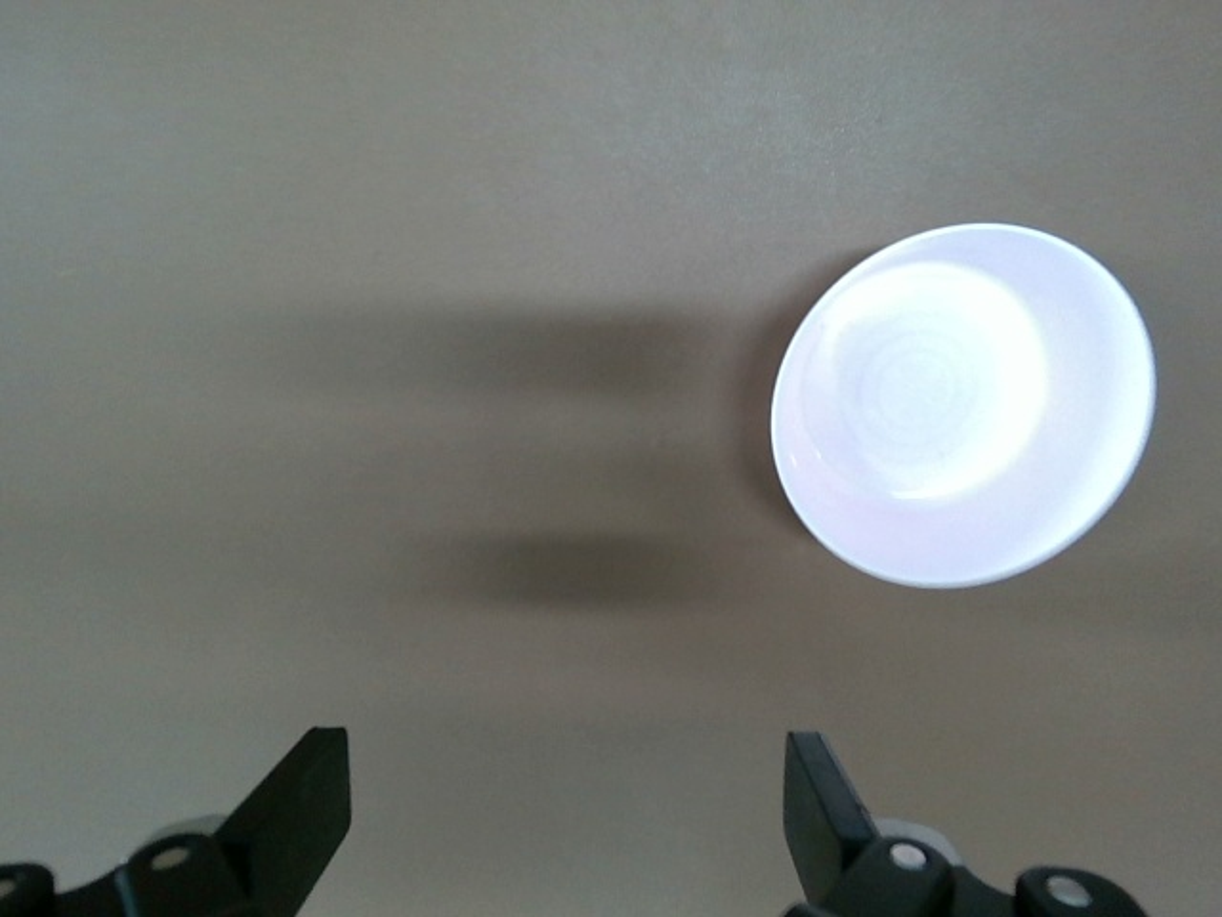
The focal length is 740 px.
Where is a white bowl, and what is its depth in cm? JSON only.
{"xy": [965, 392], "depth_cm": 28.3}
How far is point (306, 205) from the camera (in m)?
0.279
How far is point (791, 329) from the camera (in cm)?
28.2
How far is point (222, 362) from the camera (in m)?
0.300
